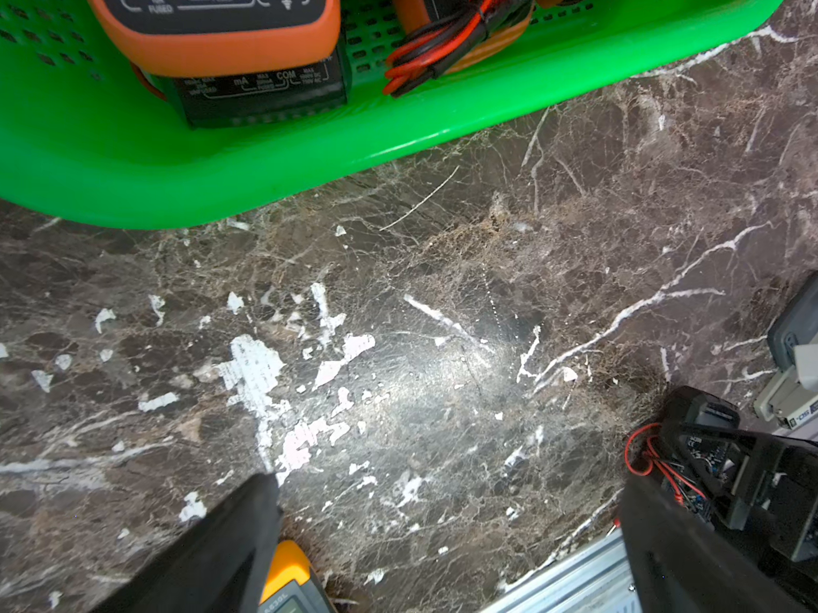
Give the along-axis distance from the fingertip plane to the bright green perforated plastic basket at 279,158. Measure in mm. Reply in plain English.
That'd be 62 millimetres.
Does the end effector have to travel left to line up with the bright green perforated plastic basket at 279,158? Yes or no?
Yes.
